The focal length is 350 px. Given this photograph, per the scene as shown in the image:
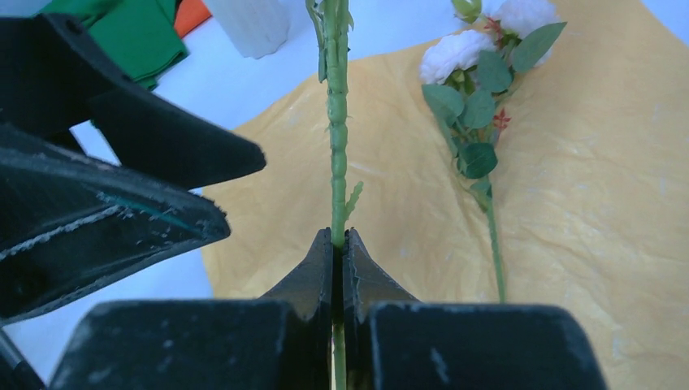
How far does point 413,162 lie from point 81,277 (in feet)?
0.948

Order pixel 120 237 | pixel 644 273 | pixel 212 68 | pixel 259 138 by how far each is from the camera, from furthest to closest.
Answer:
pixel 212 68, pixel 259 138, pixel 644 273, pixel 120 237

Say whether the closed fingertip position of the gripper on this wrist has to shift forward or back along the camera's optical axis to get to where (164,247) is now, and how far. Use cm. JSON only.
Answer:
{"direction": "back", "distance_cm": 2.7}

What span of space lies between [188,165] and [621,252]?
1.055ft

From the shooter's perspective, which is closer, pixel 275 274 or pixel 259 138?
pixel 275 274

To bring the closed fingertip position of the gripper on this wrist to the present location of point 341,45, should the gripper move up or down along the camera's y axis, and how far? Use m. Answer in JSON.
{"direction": "up", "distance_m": 0.066}

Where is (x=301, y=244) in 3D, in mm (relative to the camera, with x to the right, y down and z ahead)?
(-41, 47, 343)

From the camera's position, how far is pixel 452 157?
33.4cm

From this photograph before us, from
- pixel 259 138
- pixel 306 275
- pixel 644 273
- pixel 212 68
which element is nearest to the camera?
pixel 306 275

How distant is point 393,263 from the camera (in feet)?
1.050

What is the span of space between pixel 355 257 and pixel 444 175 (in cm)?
25.6

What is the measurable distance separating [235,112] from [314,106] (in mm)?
116

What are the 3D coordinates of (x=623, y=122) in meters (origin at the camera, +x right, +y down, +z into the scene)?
(0.256, -0.067, 0.316)

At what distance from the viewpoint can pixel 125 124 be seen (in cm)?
17.6

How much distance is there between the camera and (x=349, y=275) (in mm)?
94

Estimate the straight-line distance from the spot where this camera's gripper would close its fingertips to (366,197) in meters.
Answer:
0.197

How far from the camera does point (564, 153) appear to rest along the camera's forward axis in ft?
1.047

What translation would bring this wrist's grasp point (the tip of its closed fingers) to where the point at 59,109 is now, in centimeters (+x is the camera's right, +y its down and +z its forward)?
(-13.0, -5.7, 1.2)

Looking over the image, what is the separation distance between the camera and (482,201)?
312mm

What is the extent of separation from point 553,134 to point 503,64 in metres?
0.081

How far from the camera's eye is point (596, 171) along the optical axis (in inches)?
12.03

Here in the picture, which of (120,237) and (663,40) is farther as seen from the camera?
(663,40)

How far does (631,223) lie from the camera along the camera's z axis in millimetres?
283

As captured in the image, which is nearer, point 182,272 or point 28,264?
point 28,264

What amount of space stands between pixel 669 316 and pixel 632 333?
28 millimetres

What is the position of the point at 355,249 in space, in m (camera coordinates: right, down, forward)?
(0.004, 0.017, 0.116)

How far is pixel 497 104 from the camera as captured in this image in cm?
32.7
